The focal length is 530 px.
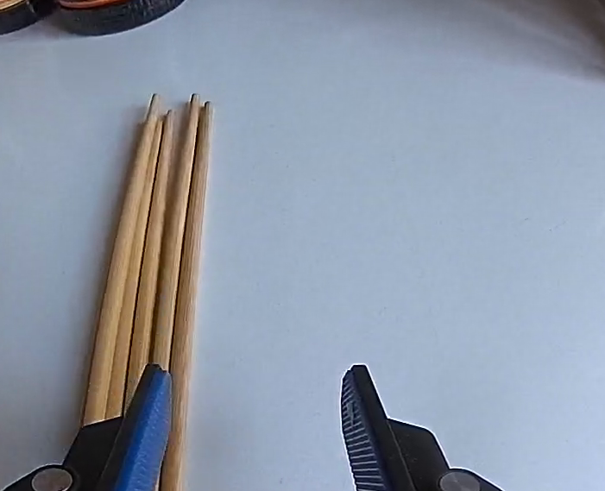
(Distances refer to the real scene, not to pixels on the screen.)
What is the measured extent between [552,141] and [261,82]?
0.152 meters

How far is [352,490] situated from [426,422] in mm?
34

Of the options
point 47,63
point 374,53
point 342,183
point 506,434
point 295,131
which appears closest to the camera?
point 506,434

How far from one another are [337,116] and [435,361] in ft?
0.424

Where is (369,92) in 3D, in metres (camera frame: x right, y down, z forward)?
(0.035, -0.077, 0.261)

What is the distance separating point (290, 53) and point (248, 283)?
0.148 m

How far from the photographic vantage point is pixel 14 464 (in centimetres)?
16.4

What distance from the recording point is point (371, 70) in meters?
0.272

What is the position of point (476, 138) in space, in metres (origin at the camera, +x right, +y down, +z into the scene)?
(0.083, -0.051, 0.240)

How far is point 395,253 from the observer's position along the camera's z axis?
0.207 m

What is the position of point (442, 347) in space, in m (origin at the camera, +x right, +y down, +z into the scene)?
(0.050, 0.036, 0.184)

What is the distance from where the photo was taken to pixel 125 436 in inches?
3.51

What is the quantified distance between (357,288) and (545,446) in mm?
91

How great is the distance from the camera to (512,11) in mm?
303

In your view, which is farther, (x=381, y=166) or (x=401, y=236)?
(x=381, y=166)

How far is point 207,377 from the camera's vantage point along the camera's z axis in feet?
0.598

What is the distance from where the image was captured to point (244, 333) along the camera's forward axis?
19.1 centimetres

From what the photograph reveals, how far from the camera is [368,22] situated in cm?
29.8

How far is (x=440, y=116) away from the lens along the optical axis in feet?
0.817

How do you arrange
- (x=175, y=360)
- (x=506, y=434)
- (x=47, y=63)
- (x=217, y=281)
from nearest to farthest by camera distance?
1. (x=506, y=434)
2. (x=175, y=360)
3. (x=217, y=281)
4. (x=47, y=63)

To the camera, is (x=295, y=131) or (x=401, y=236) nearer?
(x=401, y=236)

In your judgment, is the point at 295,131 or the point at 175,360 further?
the point at 295,131
